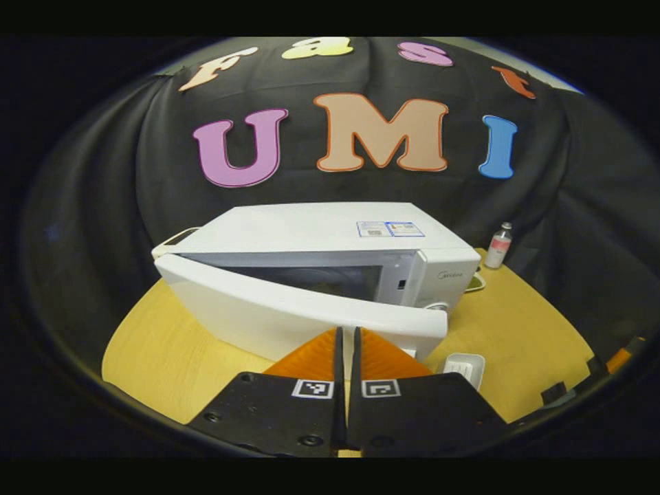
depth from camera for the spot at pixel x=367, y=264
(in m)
0.250 m
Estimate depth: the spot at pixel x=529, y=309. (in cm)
36.3 cm
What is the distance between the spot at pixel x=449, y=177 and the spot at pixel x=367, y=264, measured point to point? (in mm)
464 mm
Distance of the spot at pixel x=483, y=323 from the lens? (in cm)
36.1 cm
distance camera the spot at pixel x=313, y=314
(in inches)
6.0 in
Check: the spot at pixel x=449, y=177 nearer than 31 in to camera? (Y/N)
Y
